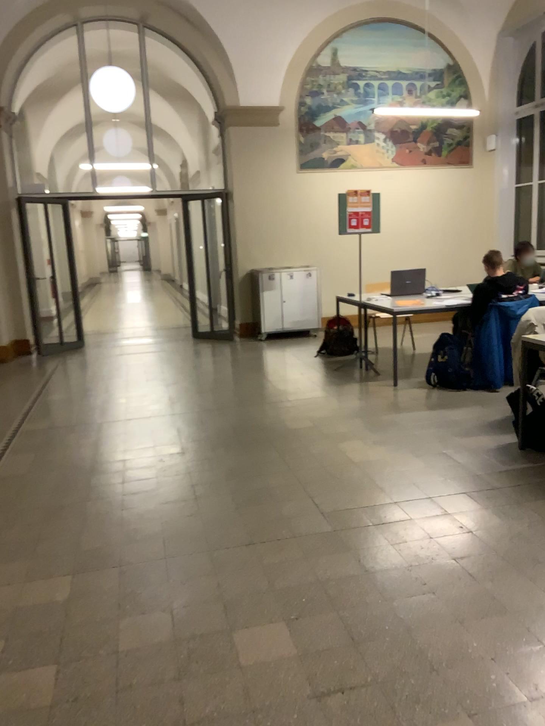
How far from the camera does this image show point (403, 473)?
11.6 ft

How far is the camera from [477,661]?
6.45 ft

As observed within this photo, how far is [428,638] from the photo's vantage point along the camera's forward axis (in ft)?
6.83

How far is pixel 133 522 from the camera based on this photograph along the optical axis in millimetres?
3086

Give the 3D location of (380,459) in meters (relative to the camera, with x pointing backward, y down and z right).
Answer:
(-3.78, 0.65, 0.68)

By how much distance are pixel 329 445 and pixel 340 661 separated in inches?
83.5

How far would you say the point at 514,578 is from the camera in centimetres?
240

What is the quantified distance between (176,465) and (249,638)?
1.81 m

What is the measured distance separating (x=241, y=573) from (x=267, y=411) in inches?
92.6

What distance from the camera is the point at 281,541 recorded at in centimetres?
281

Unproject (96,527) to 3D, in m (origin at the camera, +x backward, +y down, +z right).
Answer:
(-3.05, 0.86, -0.88)

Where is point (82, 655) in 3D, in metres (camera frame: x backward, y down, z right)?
(-2.10, 1.04, -0.65)

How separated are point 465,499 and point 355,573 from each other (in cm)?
93

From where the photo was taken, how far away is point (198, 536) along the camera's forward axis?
290cm

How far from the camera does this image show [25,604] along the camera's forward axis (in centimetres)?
243

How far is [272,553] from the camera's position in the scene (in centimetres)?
271

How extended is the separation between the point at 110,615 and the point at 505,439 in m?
2.77
